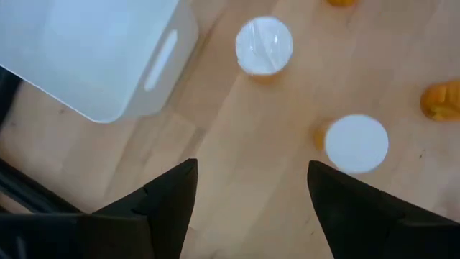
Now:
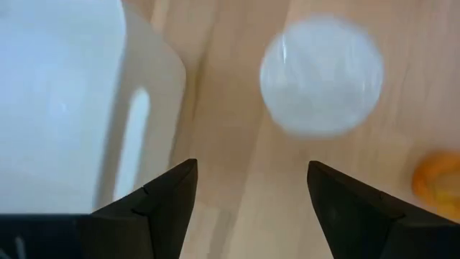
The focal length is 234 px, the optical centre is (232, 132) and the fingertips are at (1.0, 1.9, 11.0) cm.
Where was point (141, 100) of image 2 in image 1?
[174, 35]
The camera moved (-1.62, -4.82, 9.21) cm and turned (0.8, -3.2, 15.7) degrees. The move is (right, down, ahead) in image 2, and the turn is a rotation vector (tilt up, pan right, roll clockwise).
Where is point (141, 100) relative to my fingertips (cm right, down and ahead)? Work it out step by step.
Same point in image 1: (174, 35)
Lens distortion: small
Corrected for the turn = (174, 35) rotated by (-0.8, 3.2, -15.7) degrees = (165, 57)
Shift in y = 57 - 100 = -43 px
Pixels from centre = 57 - 132 = -75 px
Depth = (focal length * move down - pixels from centre * move ahead) / shift = (234 * (-4.82) - (-75) * 9.21) / (-43) = (-1127.88 - (-690.75)) / (-43) = -437.13 / (-43) = 10.2 cm
Right of the camera = (x - centre x) * depth / focal length = (141 - 232) * 10.2 / 234 = -4.0 cm
Down from the camera = (y - centre y) * depth / focal length = (100 - 132) * 10.2 / 234 = -1.4 cm
Offset = (right, down, depth) - fingertips = (-4.0, -1.4, 10.2) - (1.0, 1.9, 11.0) = (-5.0, -3.3, -0.8) cm
Is that point where the fingertips would close? no
